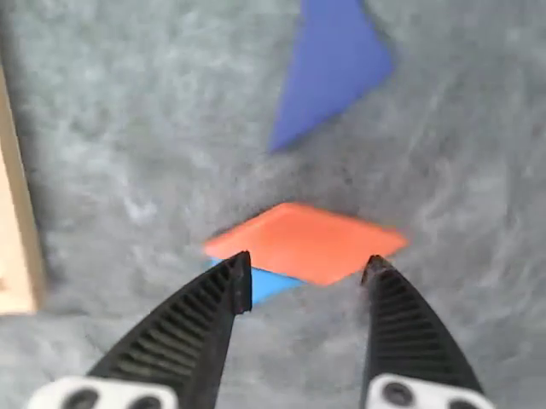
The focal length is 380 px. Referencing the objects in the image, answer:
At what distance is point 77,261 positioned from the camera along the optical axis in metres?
0.15

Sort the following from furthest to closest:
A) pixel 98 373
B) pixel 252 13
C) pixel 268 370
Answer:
1. pixel 268 370
2. pixel 252 13
3. pixel 98 373

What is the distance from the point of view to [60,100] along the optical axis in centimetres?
13.4

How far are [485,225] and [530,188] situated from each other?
20mm

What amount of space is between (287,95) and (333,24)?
0.03m

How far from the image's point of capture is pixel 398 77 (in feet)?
0.43

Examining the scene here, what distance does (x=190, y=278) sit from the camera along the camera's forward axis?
0.15 m

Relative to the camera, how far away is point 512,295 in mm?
151

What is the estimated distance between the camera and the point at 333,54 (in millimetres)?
121

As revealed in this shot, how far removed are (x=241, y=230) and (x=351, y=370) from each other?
0.250ft

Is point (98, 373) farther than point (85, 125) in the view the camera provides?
No

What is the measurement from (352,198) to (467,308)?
65 mm

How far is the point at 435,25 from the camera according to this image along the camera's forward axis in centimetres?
12.8

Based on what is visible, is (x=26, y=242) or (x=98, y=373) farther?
(x=26, y=242)

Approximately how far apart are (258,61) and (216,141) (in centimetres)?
3.1

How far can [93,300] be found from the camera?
0.495 ft

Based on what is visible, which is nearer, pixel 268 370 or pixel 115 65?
pixel 115 65

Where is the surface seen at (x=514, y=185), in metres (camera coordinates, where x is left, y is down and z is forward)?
(-0.084, -0.007, 0.141)

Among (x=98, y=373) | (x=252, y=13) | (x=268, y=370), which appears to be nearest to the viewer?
(x=98, y=373)

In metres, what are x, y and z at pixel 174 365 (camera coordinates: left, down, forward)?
(0.023, 0.034, 0.082)

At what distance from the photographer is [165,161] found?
5.44 inches

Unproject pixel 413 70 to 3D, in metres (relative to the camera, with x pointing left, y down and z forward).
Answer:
(-0.044, -0.046, 0.131)

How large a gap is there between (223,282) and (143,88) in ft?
0.24
